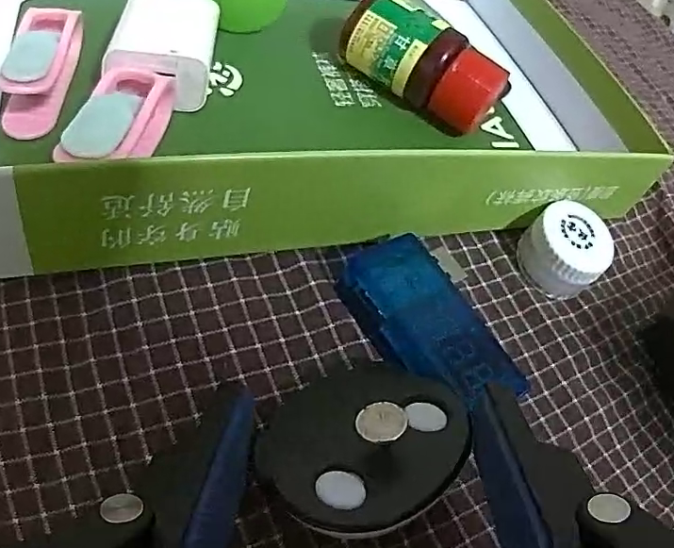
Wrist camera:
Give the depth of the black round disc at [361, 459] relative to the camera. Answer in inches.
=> ~4.3 inches.
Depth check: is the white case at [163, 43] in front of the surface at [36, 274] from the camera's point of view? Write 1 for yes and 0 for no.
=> 0
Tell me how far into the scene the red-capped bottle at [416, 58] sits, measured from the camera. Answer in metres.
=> ~0.179 metres.
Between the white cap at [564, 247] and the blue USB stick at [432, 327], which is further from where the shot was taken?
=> The white cap.
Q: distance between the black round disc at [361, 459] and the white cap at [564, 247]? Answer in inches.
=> ~3.5 inches.
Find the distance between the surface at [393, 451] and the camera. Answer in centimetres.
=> ~11.1 centimetres.
